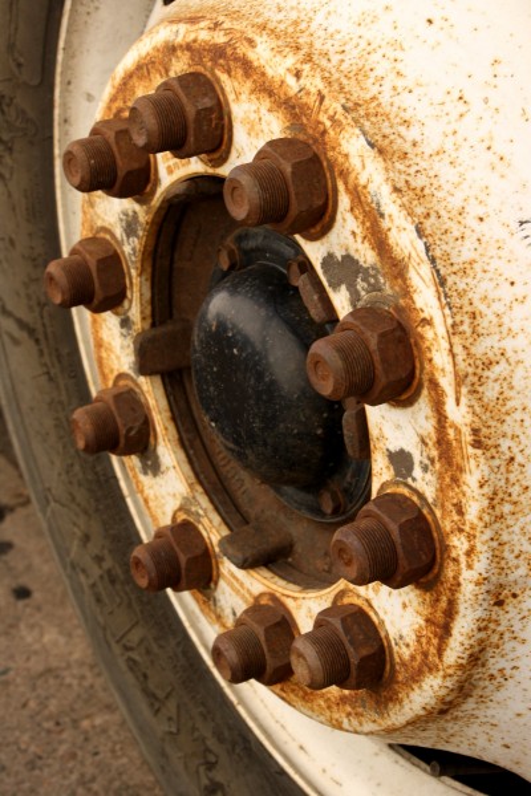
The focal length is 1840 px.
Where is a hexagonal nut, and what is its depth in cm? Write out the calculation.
Position in the image: (404, 536)
Endpoints: (388, 492), (420, 577)
Apparent span = √((420 - 388)² + (577 - 492)²) = 91 px
True span ≈ 3.7 cm
Depth = focal length · true span / apparent span = 1840 · 3.7 / 91 = 74.8 cm
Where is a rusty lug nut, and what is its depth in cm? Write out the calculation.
Position in the image: (363, 358)
Endpoints: (308, 377), (409, 341)
Apparent span = √((409 - 308)² + (377 - 341)²) = 107 px
True span ≈ 4.3 cm
Depth = focal length · true span / apparent span = 1840 · 4.3 / 107 = 73.9 cm
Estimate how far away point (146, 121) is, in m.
0.82
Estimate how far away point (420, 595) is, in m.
0.78
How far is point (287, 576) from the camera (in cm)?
91.5
